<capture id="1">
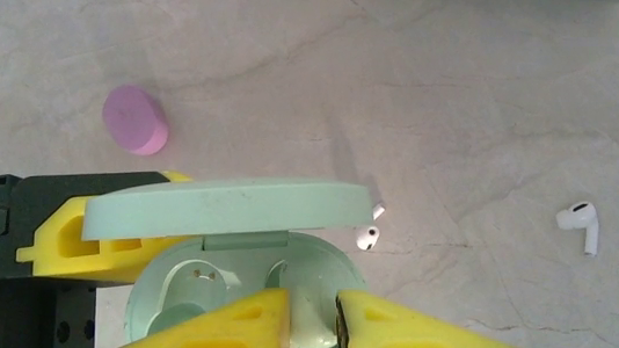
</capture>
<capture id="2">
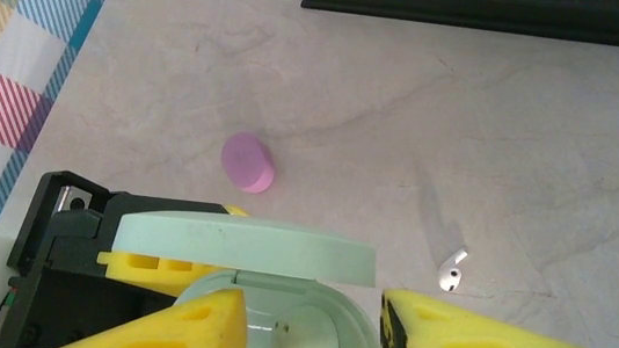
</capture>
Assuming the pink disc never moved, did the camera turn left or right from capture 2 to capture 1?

right

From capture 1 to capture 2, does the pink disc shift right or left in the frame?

right

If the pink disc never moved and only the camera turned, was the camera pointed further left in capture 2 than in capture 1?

yes

